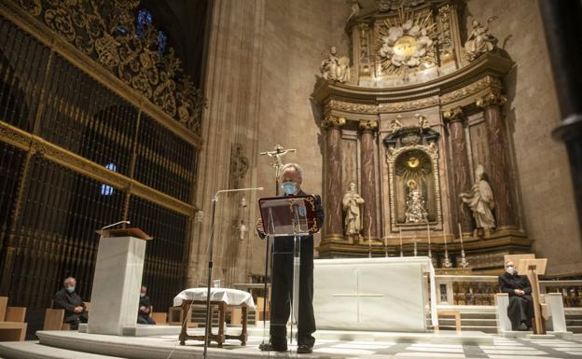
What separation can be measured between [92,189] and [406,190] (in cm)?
959

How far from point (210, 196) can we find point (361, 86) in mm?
7237

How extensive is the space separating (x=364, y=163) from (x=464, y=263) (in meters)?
4.55

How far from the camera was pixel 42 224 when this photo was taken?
7.26 m

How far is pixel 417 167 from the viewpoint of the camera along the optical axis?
14.4m

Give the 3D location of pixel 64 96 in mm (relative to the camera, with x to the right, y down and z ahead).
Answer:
(-4180, -1534, 8055)

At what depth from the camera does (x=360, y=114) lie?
49.5 ft

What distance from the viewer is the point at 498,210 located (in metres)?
11.9

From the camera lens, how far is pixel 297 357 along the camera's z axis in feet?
10.3

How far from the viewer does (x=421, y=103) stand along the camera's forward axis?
14.6m

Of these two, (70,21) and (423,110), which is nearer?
(70,21)

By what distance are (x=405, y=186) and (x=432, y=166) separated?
3.53ft

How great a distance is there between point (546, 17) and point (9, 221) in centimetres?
746

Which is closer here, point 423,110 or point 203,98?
point 203,98

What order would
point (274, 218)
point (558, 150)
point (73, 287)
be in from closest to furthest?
point (274, 218), point (73, 287), point (558, 150)

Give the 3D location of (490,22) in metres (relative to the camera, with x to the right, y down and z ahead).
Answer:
(6.48, -5.10, 14.19)

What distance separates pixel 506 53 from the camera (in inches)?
524

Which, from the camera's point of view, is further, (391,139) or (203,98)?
(391,139)

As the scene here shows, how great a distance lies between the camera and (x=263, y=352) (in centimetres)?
346

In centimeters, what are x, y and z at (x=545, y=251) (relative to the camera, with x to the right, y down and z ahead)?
(654, 185, 1121)

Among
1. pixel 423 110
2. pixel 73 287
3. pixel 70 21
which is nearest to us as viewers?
pixel 73 287

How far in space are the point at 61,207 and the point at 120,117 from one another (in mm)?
2650

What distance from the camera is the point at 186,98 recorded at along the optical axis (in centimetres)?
1168
